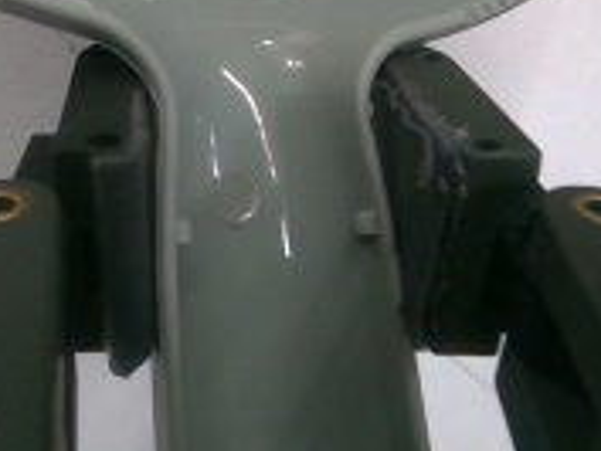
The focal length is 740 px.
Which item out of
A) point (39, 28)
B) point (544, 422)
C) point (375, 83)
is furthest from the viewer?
point (39, 28)

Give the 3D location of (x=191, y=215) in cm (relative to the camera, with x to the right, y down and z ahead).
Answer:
(-1.4, -0.1, 9.1)

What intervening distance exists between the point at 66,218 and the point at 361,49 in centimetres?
4.7

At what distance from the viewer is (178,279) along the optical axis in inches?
3.44

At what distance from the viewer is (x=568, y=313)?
0.072 meters

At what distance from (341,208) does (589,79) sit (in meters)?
0.174

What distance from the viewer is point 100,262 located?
0.263 feet

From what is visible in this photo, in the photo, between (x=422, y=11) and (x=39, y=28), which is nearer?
(x=422, y=11)

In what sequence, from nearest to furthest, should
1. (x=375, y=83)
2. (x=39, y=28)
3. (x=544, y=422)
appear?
(x=544, y=422) → (x=375, y=83) → (x=39, y=28)

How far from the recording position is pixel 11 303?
0.201 ft

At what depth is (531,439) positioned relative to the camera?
82mm

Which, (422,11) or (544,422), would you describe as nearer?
(544,422)

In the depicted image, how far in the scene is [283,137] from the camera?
0.312 feet

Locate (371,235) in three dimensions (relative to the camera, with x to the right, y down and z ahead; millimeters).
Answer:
(8, 1, 92)

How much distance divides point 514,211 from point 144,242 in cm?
4.1

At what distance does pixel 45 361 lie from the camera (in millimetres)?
57

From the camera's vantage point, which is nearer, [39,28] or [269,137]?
[269,137]

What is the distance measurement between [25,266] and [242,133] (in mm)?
37

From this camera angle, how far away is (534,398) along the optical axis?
0.081 m

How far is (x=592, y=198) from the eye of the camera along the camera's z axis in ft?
0.273

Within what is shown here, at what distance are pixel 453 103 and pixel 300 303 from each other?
0.100ft

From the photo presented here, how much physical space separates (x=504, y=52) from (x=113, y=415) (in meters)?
0.157

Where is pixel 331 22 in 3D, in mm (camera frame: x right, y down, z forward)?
(4, -30, 106)
